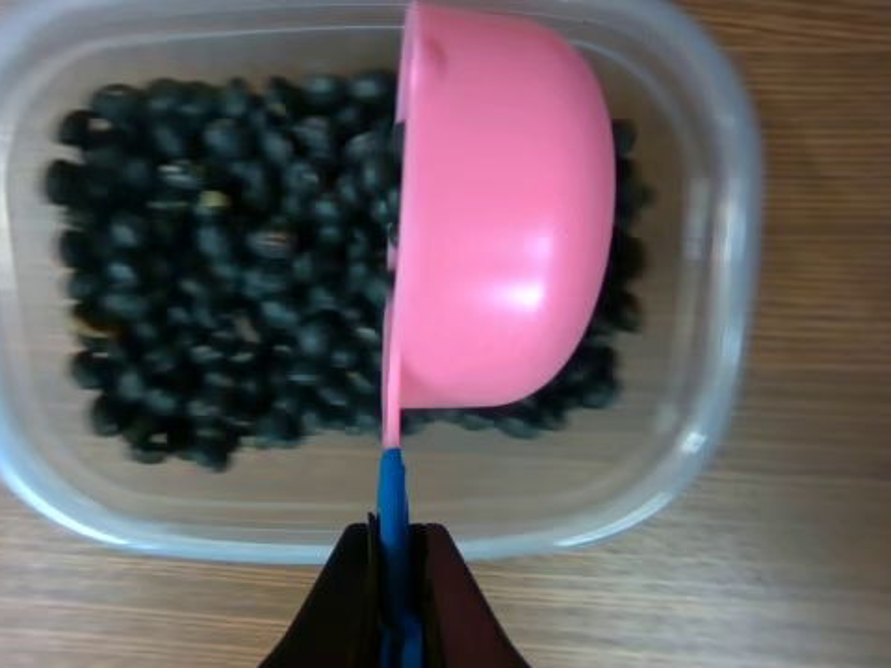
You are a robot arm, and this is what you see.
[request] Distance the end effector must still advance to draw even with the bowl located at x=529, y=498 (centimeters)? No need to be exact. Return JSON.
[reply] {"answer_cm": 9}
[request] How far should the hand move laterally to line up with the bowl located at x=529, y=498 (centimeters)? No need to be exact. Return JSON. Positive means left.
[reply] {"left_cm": -5}
